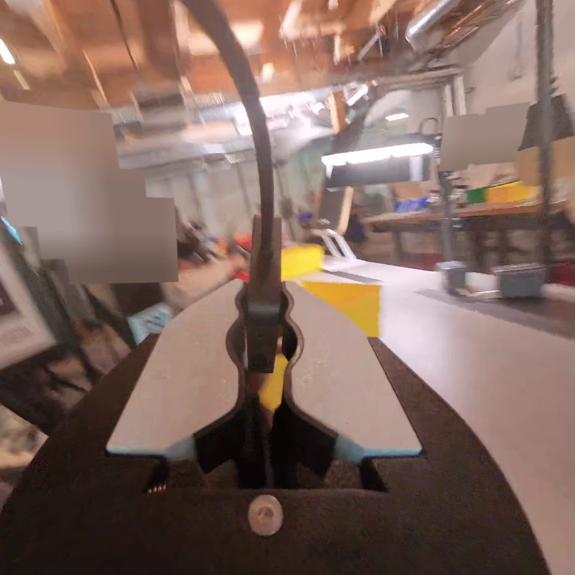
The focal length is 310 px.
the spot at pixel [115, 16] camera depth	344 cm
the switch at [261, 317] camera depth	11 cm
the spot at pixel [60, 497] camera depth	5 cm
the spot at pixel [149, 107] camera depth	410 cm
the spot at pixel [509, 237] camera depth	235 cm
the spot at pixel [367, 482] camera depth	6 cm
